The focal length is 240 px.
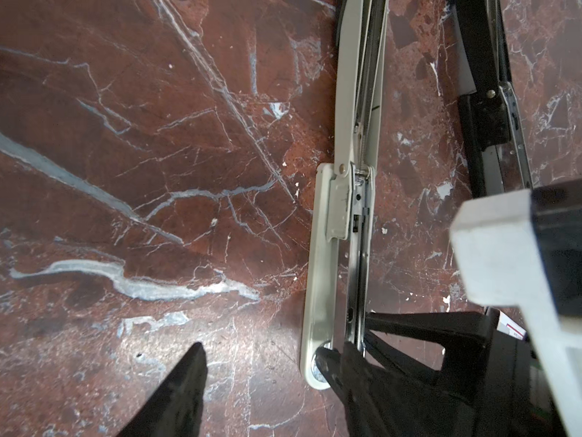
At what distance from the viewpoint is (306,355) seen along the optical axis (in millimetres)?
171

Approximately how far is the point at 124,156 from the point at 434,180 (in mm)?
241

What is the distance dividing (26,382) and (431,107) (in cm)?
32.1

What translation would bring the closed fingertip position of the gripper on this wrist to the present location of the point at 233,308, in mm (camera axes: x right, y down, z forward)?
(-29, 4, 62)

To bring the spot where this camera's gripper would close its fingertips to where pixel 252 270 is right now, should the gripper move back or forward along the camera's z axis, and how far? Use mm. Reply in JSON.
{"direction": "forward", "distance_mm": 66}

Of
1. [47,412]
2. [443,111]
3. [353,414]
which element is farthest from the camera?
[443,111]

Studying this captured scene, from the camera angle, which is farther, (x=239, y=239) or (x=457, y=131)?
(x=457, y=131)

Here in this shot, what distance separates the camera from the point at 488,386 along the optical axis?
0.108 m

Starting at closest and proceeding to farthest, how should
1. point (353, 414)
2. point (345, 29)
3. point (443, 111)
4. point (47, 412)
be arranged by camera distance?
point (353, 414) → point (47, 412) → point (345, 29) → point (443, 111)

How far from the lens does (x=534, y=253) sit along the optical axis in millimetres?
71

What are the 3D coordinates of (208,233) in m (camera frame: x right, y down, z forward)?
(-0.051, 0.009, 0.146)

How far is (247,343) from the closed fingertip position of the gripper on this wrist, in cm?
7.6

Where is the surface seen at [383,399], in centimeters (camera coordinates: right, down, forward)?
(2.4, 4.5, 6.8)

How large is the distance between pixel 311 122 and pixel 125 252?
0.454ft

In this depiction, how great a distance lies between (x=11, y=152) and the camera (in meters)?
0.103

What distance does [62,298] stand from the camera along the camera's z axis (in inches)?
4.55

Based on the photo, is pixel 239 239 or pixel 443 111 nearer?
pixel 239 239

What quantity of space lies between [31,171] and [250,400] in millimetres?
176

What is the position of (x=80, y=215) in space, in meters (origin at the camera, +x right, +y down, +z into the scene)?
(-0.108, -0.001, 0.117)

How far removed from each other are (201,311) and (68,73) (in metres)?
0.135

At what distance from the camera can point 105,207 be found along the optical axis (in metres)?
0.121

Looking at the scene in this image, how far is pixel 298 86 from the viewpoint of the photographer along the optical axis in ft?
0.541

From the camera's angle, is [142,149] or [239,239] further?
[239,239]

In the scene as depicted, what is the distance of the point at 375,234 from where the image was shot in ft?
0.671

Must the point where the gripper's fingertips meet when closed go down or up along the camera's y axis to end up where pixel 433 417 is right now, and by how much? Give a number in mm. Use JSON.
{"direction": "down", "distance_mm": 22}

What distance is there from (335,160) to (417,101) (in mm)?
107

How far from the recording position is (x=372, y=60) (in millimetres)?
160
